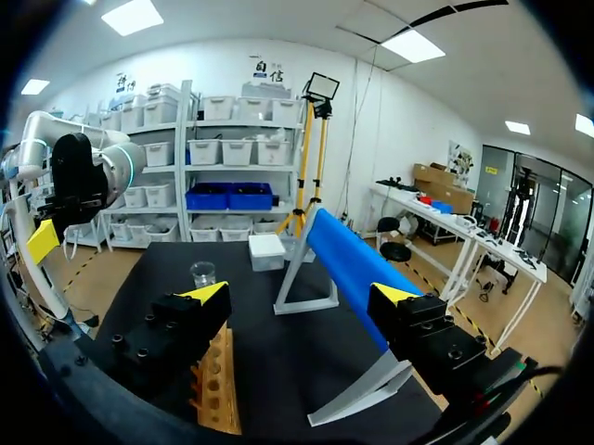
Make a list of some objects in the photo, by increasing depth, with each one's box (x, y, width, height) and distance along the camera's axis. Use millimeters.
1. clear glass cup: [190, 261, 26, 28]; 446 mm
2. white storage bin: [249, 235, 36, 37]; 586 mm
3. white storage bin: [144, 96, 34, 30]; 1274 mm
4. white storage bin: [202, 96, 33, 25]; 1441 mm
5. white storage bin: [144, 142, 30, 25]; 1459 mm
6. white storage bin: [123, 186, 24, 22]; 1479 mm
7. white storage bin: [187, 139, 33, 26]; 1534 mm
8. white plastic box: [144, 183, 31, 25]; 1561 mm
9. white storage bin: [238, 97, 32, 24]; 1567 mm
10. white storage bin: [221, 140, 32, 26]; 1583 mm
11. black stool: [376, 217, 35, 45]; 1626 mm
12. blue storage bin: [186, 183, 44, 27]; 1635 mm
13. white storage bin: [272, 99, 29, 28]; 1646 mm
14. white storage bin: [258, 141, 32, 24]; 1684 mm
15. blue storage bin: [229, 183, 44, 27]; 1725 mm
16. white storage bin: [146, 218, 33, 24]; 1789 mm
17. white storage bin: [189, 215, 34, 27]; 1928 mm
18. cardboard box: [413, 164, 43, 21]; 2684 mm

